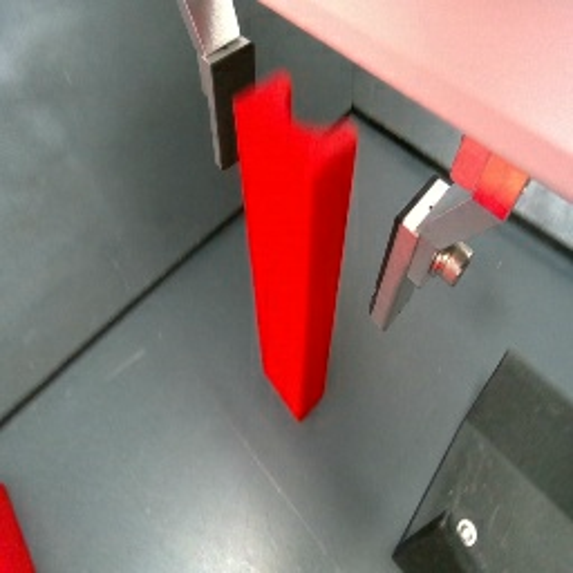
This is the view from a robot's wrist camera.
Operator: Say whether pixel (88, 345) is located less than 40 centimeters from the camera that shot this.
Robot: yes
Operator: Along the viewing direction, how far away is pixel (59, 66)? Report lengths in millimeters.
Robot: 229 millimeters
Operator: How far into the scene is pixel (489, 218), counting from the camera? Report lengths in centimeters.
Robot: 8.5 centimeters
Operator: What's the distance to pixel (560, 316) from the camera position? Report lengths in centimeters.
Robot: 25.2 centimeters
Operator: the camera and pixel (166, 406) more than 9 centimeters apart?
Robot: yes
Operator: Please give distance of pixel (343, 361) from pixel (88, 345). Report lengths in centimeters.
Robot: 18.1 centimeters
